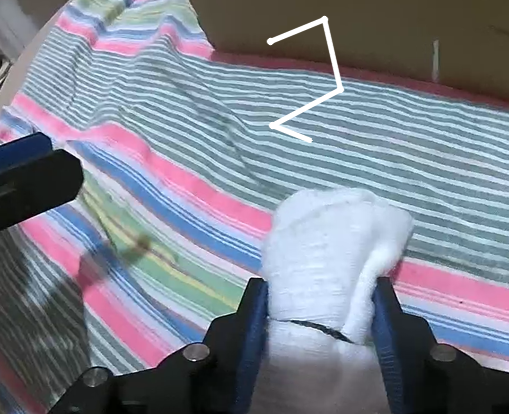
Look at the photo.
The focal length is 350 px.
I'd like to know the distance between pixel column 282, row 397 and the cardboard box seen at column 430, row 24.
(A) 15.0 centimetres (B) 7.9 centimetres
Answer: A
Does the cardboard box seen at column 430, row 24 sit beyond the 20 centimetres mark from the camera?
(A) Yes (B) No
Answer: B
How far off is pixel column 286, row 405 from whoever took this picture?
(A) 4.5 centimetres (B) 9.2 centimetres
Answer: B
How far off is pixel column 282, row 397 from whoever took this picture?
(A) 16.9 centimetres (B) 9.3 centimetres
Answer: B
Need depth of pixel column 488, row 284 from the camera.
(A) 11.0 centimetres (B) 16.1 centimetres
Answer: A
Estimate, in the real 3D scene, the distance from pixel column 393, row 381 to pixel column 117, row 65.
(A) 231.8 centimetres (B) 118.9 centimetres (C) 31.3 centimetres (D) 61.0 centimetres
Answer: C
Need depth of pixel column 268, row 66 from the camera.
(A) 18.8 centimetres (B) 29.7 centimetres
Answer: A
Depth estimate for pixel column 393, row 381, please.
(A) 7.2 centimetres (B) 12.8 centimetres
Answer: A
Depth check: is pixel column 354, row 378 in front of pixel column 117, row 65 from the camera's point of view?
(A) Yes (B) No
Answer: A
